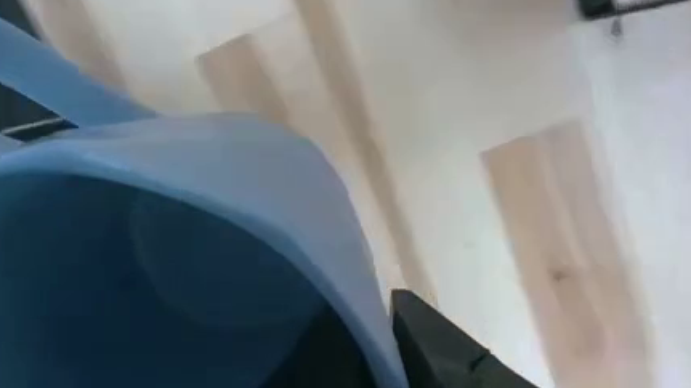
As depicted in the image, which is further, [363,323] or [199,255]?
[199,255]

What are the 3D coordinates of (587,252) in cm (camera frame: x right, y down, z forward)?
(9.4, 2.3, 20.7)

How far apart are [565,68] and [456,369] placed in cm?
15.0

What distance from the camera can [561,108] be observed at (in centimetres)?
19.3

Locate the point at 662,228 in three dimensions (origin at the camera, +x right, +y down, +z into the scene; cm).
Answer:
(11.9, 1.3, 20.2)

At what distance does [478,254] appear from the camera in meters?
0.21

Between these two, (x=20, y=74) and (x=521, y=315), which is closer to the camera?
(x=20, y=74)

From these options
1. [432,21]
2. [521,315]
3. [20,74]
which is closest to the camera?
[20,74]

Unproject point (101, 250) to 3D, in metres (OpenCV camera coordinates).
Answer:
(-0.058, 0.014, 0.120)

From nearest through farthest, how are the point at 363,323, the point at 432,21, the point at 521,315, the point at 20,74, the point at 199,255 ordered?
the point at 363,323, the point at 20,74, the point at 199,255, the point at 432,21, the point at 521,315

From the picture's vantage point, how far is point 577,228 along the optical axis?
205 mm

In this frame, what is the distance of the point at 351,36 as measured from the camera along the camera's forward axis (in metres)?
0.19

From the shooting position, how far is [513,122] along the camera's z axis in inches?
7.70

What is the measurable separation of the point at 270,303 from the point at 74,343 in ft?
0.16

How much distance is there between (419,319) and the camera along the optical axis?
0.291ft

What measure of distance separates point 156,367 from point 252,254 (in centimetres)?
3.7

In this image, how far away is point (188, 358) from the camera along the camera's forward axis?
0.13 metres

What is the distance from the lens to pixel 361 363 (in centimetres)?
7.4

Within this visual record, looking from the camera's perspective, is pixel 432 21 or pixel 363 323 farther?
pixel 432 21

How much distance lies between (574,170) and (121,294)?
0.16 metres

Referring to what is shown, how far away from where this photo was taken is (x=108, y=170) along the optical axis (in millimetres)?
62

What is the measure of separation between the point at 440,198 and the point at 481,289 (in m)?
0.04

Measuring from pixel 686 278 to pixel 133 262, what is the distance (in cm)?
20.2
